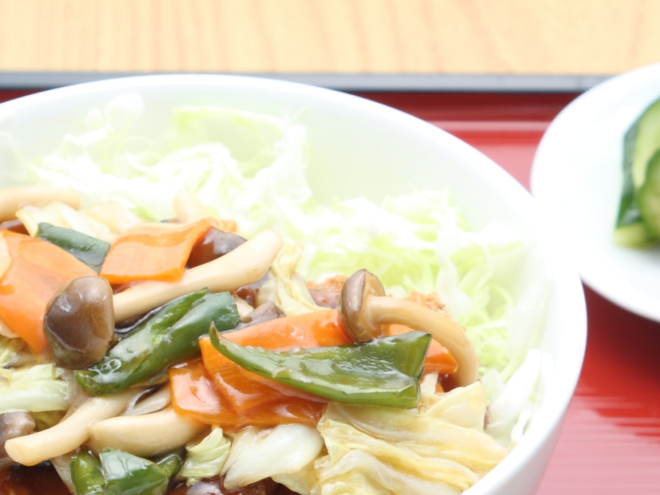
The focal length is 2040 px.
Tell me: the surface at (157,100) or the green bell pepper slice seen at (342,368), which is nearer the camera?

The green bell pepper slice seen at (342,368)

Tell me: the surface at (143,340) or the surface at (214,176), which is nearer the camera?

The surface at (143,340)

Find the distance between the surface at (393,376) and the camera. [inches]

Around 16.7 in

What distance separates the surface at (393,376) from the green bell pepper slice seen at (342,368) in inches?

Around 0.4 in

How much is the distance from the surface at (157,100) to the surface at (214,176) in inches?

Around 1.0 in

